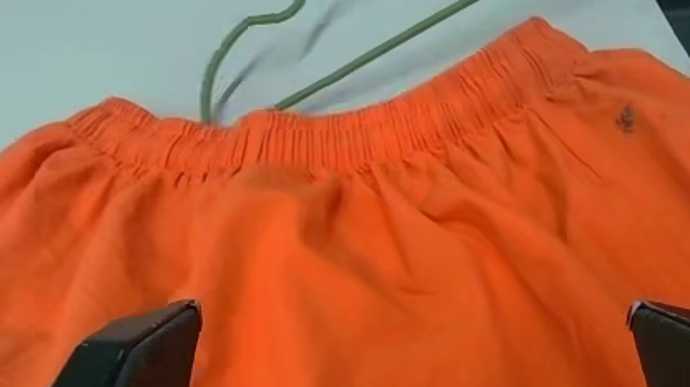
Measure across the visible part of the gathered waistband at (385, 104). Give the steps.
Actual size: about 19.3 cm
Edge pixels: (114, 156), (571, 69)
Size in pixels = sqrt((571 - 114)^2 + (156 - 69)^2) = 465 px
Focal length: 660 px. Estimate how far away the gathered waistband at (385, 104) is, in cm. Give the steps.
Depth = focal length * actual size / size in pixels = 660 * 19.3 / 465 = 27.4 cm
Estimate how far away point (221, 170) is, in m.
0.27
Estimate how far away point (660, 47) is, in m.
0.27
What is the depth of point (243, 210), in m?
0.24
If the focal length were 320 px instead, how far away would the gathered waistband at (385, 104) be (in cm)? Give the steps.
Depth = focal length * actual size / size in pixels = 320 * 19.3 / 465 = 13.3 cm
